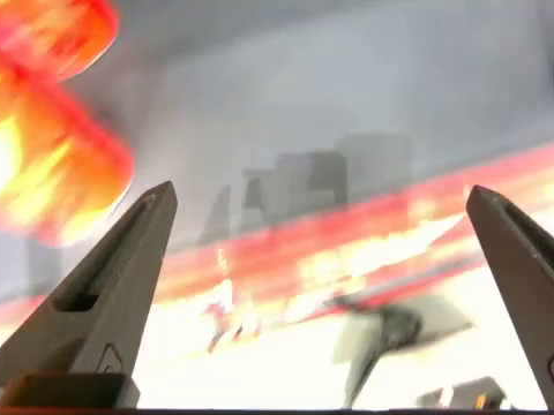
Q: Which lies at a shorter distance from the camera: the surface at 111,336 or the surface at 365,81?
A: The surface at 111,336.
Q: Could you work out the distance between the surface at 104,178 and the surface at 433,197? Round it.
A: 20 centimetres.
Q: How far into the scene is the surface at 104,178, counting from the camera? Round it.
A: 23 centimetres.
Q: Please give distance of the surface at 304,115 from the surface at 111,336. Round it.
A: 20 centimetres.
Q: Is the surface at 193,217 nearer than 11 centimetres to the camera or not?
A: No.
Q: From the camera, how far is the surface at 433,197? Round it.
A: 24 centimetres.
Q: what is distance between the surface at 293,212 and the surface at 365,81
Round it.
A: 11 centimetres.
